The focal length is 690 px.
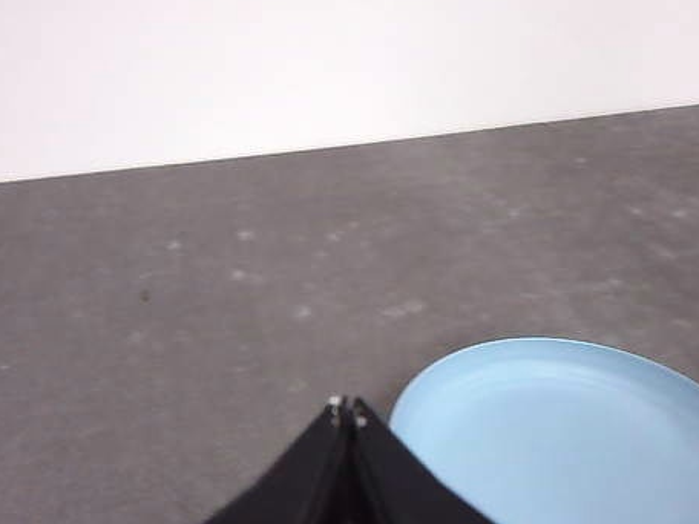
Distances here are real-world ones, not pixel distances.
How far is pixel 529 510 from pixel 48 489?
260mm

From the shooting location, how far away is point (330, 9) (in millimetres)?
764

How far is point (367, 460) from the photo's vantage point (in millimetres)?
103

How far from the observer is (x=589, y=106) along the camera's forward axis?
3.011ft

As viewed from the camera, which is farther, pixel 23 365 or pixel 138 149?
pixel 138 149

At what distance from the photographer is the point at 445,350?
0.49 metres

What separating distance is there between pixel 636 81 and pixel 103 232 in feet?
2.27

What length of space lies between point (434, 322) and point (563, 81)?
50.2cm

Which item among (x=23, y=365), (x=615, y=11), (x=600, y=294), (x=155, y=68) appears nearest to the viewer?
(x=23, y=365)

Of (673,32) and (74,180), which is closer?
(74,180)

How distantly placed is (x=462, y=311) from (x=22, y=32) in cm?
51.0

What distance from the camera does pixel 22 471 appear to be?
39.3 cm

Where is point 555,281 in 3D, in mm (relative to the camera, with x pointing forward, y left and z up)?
(571, -169, -16)

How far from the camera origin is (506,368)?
17.63 inches

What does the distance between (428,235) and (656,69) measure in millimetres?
481

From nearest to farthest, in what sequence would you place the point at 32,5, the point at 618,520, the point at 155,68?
the point at 618,520 < the point at 32,5 < the point at 155,68

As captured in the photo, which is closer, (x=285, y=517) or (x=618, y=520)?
(x=285, y=517)

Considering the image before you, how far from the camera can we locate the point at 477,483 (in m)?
0.38

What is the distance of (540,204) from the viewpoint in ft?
2.29

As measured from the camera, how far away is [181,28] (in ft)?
2.40

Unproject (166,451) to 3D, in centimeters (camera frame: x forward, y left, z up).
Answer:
(40.4, 10.7, -11.1)

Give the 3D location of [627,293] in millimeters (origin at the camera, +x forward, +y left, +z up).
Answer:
(553, -220, -25)

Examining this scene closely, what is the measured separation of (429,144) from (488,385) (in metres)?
0.46
